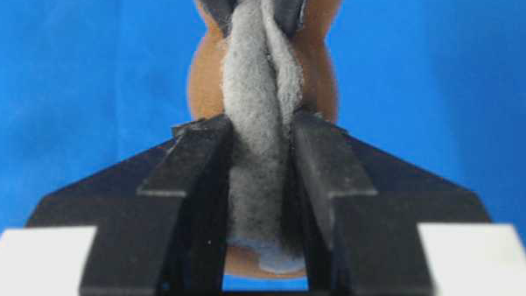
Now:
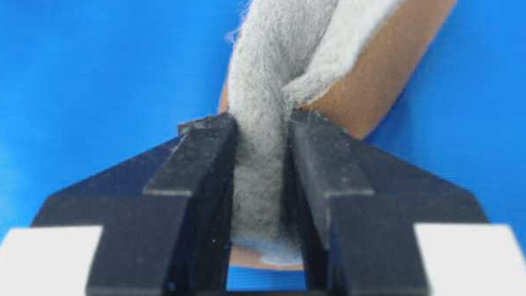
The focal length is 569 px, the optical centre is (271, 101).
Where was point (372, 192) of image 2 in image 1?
on the gripper
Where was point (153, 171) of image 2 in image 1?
on the gripper
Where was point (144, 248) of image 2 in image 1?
on the gripper
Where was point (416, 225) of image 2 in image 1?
on the gripper
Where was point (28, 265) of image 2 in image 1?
on the gripper
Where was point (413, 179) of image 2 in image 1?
on the gripper
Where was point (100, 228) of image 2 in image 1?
on the gripper
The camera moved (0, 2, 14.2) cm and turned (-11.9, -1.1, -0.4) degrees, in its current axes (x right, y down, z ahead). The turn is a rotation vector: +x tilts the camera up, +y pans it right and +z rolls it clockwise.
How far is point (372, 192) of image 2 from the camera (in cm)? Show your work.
Same point in image 1: it moves with the camera, so can't triangulate
Depth ≈ 8.5 cm
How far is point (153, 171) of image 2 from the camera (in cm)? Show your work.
Same point in image 1: it moves with the camera, so can't triangulate
Depth ≈ 9.6 cm
